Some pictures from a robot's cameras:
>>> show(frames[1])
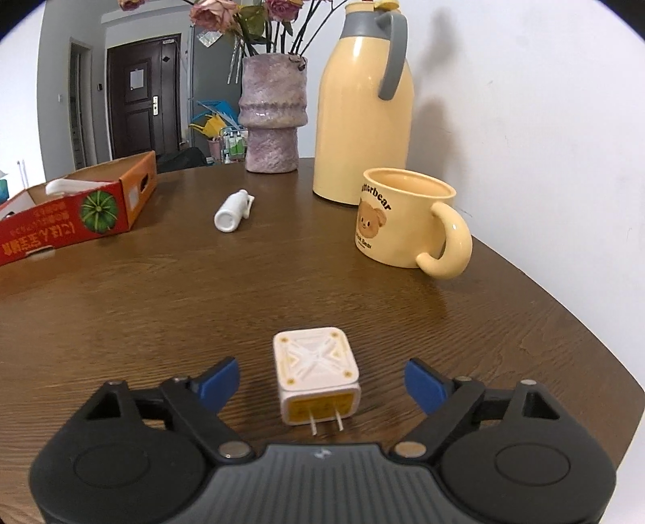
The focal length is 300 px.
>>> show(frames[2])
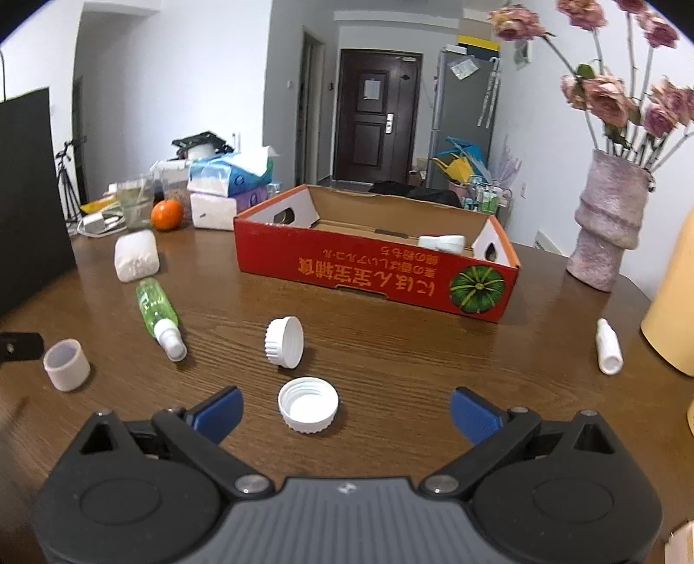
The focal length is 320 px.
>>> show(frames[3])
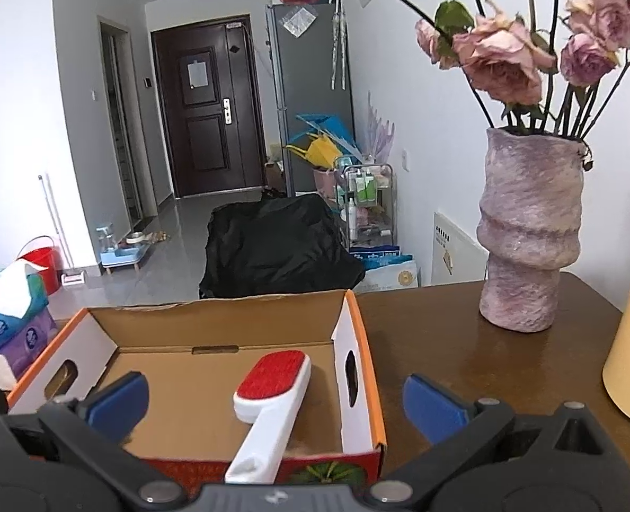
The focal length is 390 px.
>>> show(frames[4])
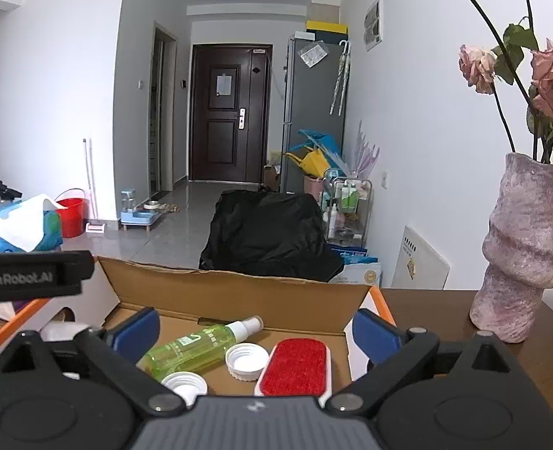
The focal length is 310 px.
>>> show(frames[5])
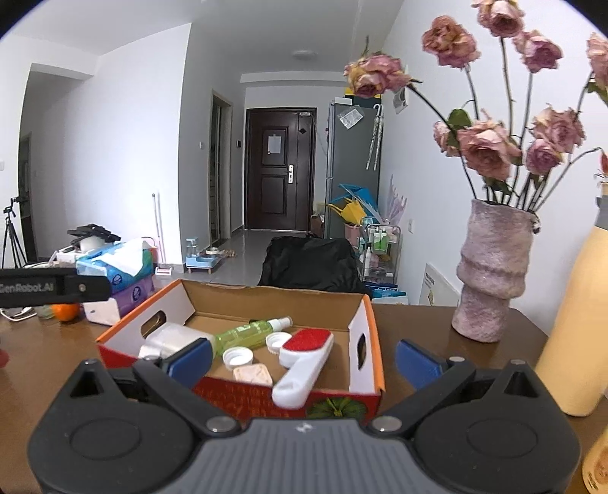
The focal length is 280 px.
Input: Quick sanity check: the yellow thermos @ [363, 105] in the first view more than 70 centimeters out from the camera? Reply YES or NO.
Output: NO.
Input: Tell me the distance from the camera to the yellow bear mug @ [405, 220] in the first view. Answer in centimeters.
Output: 25.7 centimeters.
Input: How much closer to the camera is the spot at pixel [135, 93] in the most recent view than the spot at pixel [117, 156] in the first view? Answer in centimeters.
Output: 135.9 centimeters.
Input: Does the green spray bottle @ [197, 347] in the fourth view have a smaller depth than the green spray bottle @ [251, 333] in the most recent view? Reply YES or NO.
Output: YES.
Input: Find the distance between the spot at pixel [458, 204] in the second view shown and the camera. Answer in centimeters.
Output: 147.6 centimeters.
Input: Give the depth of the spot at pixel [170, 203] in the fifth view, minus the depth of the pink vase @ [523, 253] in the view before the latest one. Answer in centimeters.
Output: 225.3 centimeters.
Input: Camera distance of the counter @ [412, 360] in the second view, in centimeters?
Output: 28.2 centimeters.
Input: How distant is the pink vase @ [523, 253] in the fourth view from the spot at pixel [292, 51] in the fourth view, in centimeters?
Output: 276.2 centimeters.
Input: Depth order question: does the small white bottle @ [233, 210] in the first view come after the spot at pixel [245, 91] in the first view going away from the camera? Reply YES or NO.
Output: NO.
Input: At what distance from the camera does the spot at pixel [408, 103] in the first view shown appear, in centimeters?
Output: 34.3 centimeters.
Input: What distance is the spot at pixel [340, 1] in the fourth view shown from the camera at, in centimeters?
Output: 280.8 centimeters.
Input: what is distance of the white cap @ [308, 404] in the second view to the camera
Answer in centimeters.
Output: 21.4 centimeters.
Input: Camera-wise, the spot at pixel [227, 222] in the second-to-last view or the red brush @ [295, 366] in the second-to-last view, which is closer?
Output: The red brush @ [295, 366] in the second-to-last view.
